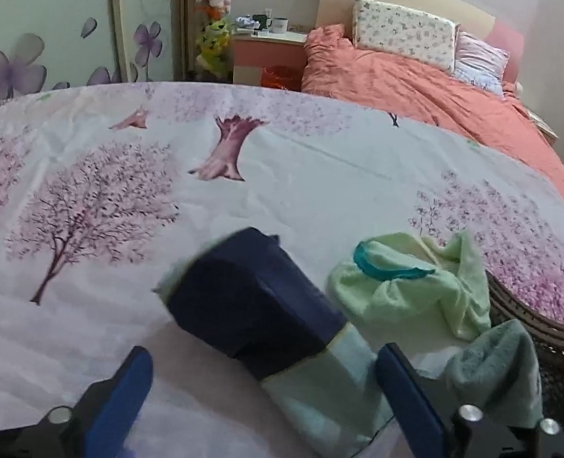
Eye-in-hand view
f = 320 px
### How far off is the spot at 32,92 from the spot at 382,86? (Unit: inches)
about 50.4 inches

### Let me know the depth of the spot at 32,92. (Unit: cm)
about 72.4 centimeters

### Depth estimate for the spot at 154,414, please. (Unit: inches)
about 4.2 inches

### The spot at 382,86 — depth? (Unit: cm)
about 113.9 centimeters

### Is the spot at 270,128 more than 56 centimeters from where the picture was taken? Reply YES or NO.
NO

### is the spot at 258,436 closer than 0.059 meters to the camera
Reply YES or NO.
NO

